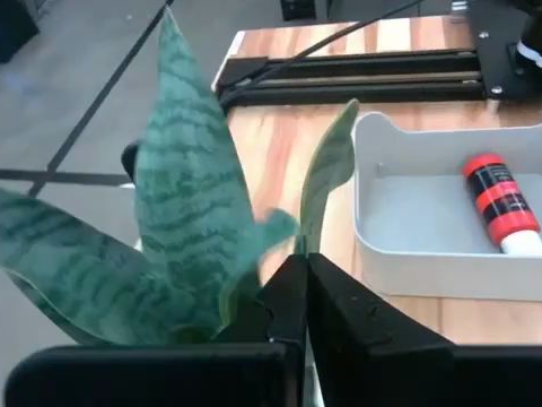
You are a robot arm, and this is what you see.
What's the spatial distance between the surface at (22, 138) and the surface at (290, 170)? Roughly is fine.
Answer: Straight line: 230 centimeters.
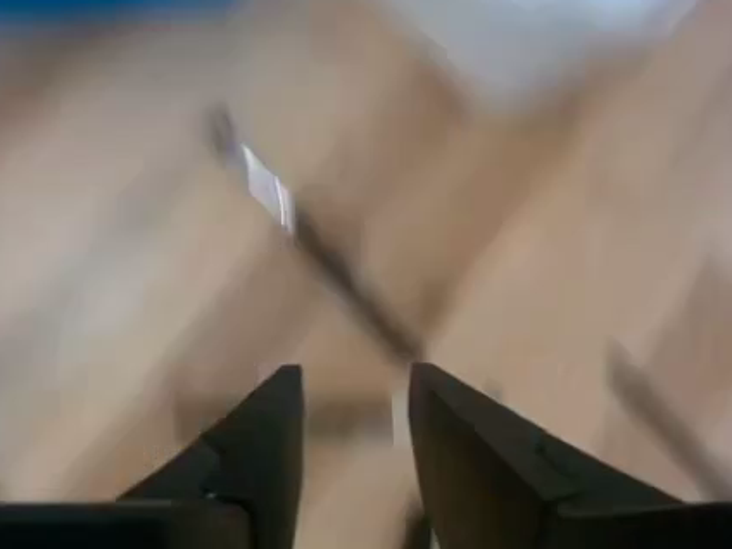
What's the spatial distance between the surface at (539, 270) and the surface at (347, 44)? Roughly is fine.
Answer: Straight line: 13 centimeters.
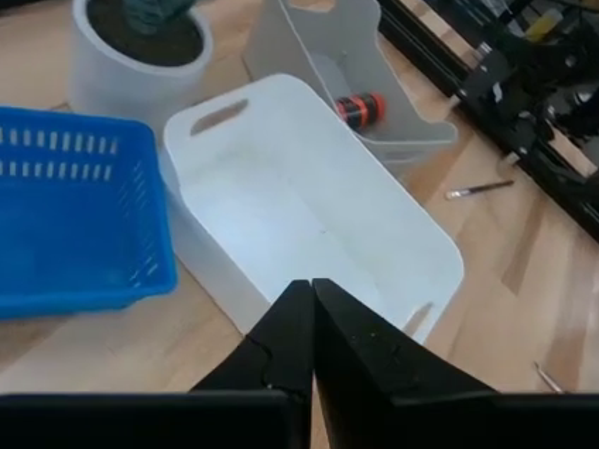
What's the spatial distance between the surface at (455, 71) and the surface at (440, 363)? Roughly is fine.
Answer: Straight line: 65 centimeters.
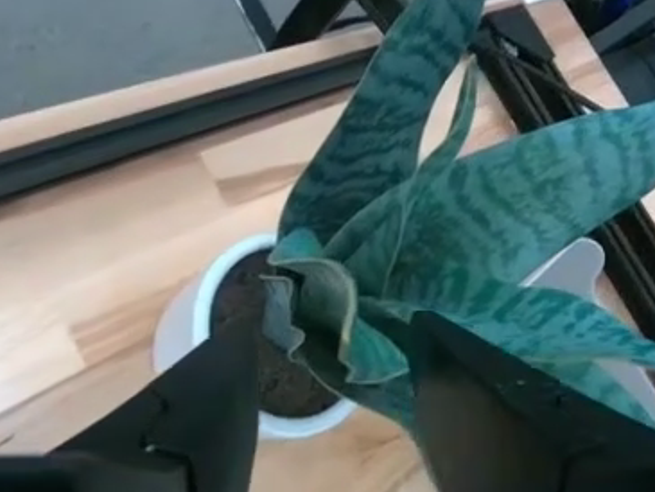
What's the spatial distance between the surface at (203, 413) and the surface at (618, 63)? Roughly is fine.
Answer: Straight line: 224 centimeters.
